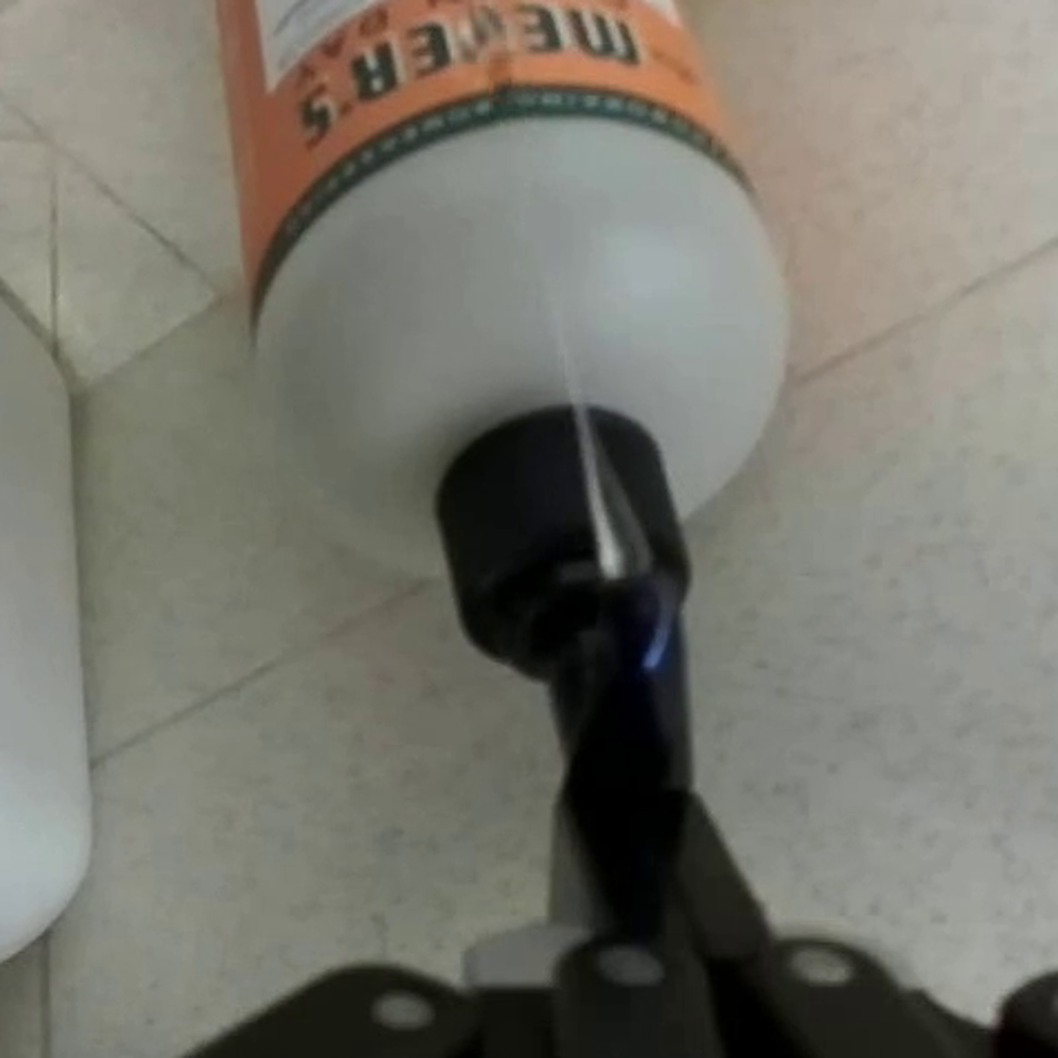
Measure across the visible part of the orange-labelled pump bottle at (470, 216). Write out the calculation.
Physical size ≈ 6.4 cm
Edges: (242, 236), (751, 193)
Size in the image = √((751 − 242)² + (236 − 193)²) = 511 px
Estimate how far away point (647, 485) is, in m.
0.184
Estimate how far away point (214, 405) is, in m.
0.319
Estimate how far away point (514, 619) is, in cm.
18.4
